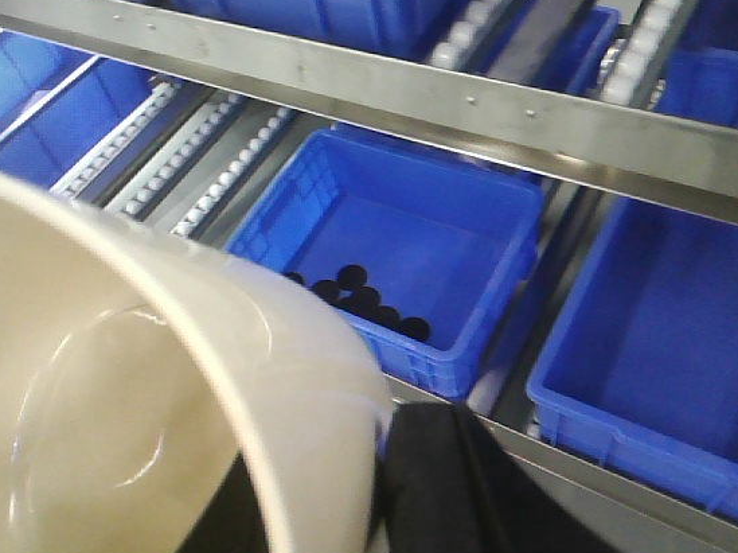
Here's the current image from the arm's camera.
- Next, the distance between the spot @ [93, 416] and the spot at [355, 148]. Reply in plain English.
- The Euclidean distance from the spot @ [93, 416] to the spot at [355, 148] measures 37.4 in.
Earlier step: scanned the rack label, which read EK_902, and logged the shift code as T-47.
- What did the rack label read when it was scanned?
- EK_902
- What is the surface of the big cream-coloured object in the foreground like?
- smooth and slightly shiny
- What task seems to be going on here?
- The robot seems to be picking dark round pieces from a blue bin on a rack.
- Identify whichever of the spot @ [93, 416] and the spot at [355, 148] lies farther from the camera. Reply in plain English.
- Of the spot @ [93, 416] and the spot at [355, 148], the more remote from the camera is the spot at [355, 148].
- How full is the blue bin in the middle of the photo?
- mostly empty
